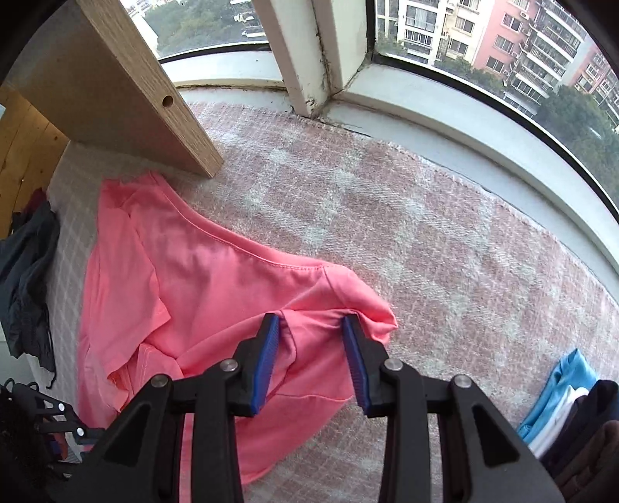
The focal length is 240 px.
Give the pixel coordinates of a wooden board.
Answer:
[128, 97]

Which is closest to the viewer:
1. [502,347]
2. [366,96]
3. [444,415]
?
[444,415]

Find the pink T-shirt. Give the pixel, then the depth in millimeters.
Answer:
(194, 279), 146 millimeters

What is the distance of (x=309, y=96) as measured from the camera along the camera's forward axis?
148 millimetres

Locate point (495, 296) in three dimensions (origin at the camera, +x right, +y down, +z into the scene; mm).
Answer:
(114, 23, 113)

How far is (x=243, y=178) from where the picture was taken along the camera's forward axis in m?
0.155

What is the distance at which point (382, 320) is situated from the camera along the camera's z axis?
12.4cm

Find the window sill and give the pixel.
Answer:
(445, 128)

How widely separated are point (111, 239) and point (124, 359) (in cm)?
10.5

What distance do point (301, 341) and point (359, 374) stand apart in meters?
0.047

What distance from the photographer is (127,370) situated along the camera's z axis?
5.39 inches

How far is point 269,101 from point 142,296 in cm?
18.4

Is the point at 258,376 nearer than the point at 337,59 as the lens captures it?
Yes

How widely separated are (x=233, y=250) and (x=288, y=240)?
37 mm

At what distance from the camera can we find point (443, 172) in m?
0.131

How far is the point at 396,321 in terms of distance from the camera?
0.123 m

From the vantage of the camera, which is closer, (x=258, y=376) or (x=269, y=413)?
(x=258, y=376)

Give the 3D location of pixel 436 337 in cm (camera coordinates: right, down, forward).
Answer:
(7.2, 4.5, 11.7)

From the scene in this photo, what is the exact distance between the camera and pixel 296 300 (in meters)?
0.131

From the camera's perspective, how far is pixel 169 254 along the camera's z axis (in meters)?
0.153
